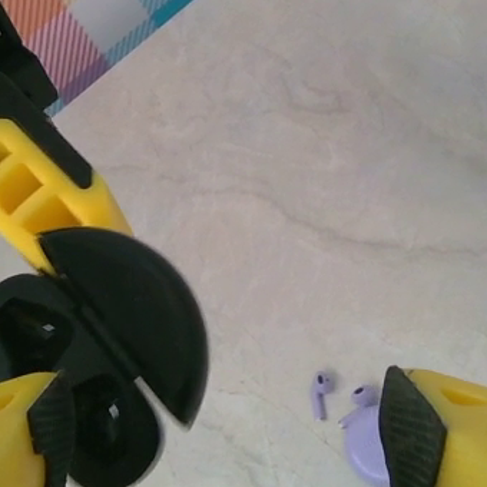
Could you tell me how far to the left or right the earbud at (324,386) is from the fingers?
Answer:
Right 2.8 inches.
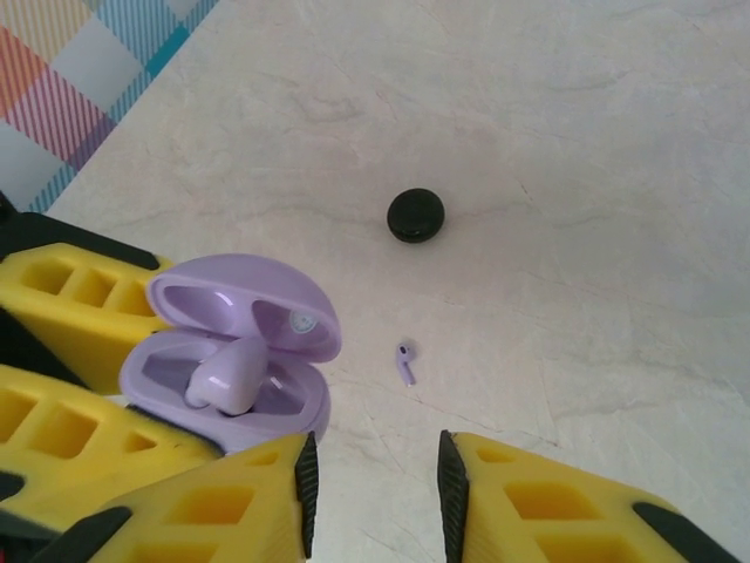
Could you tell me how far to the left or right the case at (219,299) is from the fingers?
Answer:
Left 1.4 inches.
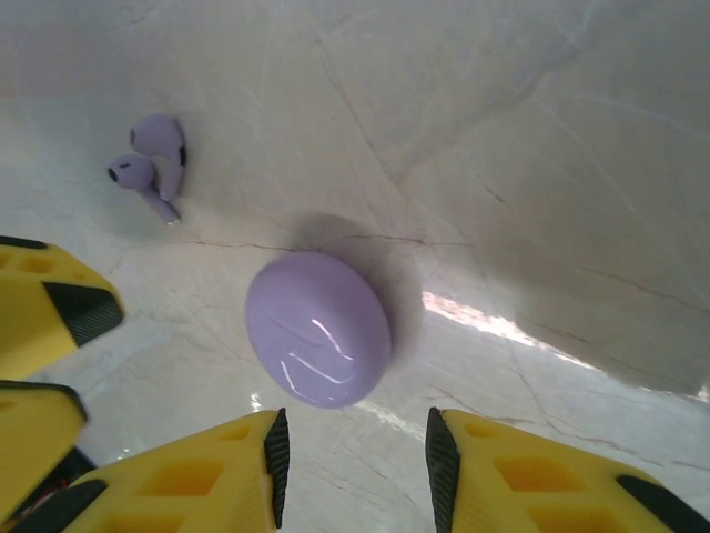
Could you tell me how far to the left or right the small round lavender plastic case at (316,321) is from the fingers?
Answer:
Left 0.4 inches.
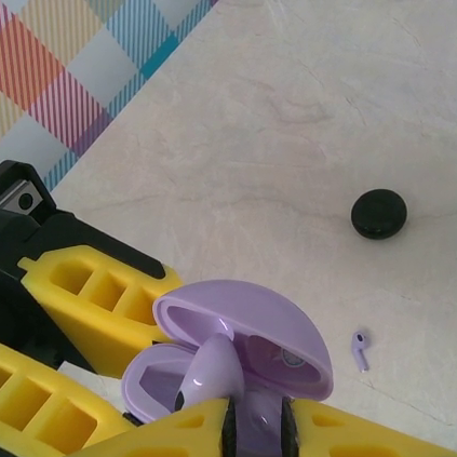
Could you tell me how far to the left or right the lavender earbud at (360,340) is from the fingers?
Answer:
Right 3.5 inches.
